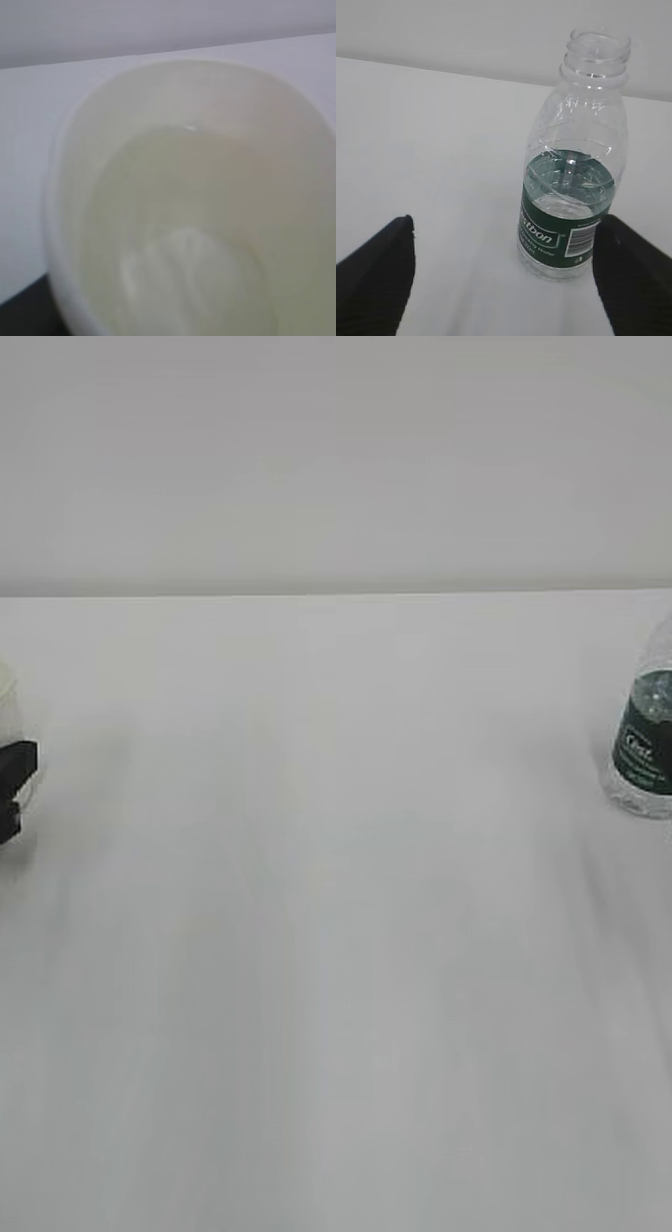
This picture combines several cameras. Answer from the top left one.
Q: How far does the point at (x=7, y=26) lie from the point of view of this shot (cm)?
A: 30.0cm
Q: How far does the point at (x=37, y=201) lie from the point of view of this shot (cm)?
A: 18.5cm
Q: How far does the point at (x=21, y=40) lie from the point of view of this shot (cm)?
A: 31.1cm
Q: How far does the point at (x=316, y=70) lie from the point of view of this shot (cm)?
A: 31.3cm
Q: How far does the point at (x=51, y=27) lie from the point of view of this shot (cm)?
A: 31.1cm
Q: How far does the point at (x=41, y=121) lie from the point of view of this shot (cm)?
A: 24.4cm
